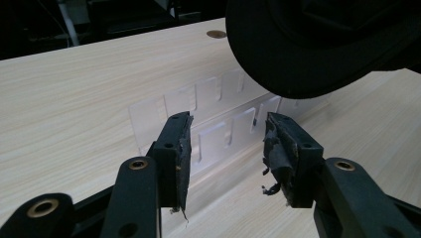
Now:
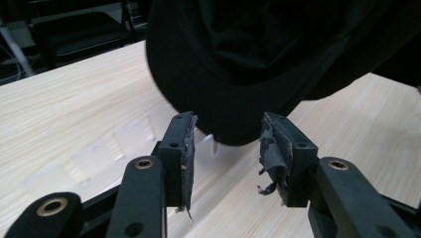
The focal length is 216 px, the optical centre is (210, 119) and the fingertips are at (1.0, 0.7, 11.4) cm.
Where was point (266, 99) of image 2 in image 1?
[337, 64]
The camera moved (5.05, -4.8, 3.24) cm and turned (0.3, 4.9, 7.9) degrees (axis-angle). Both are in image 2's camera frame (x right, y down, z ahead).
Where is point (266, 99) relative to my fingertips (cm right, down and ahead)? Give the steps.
In image 1: (337, 64)
Lens distortion: small
Without the rotation = (337, 64) rotated by (-0.3, -4.9, -7.9) degrees = (305, 53)
Disparity in y = 53 - 99 = -46 px
Pixels from centre = 53 - 119 = -66 px
Depth = (focal length · move down - pixels from centre · move ahead) / disparity = (216 · (-4.8) - (-66) · 3.24) / (-46) = (-1036.8 - (-213.84)) / (-46) = -822.96 / (-46) = 17.9 cm
Right of the camera = (x - centre x) · depth / focal length = (266 - 210) · 17.9 / 216 = 4.6 cm
Down from the camera = (y - centre y) · depth / focal length = (99 - 119) · 17.9 / 216 = -1.7 cm
From the fingertips = (right, down, depth) - fingertips = (4.6, -1.7, 17.9) - (1.0, 0.7, 11.4) = (3.6, -2.4, 6.5) cm
If I closed now, would that point be between the fingertips? no
